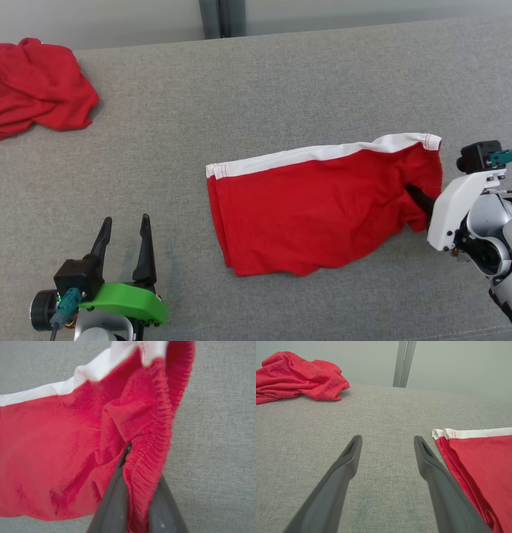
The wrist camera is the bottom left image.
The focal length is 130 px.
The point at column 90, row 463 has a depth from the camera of 5.7 inches.
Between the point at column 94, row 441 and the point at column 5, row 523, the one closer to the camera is the point at column 94, row 441.
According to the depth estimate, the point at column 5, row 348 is 11.7 inches from the camera.
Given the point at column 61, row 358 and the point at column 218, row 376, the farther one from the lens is the point at column 61, row 358.
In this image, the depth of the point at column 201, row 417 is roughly 5.1 inches.
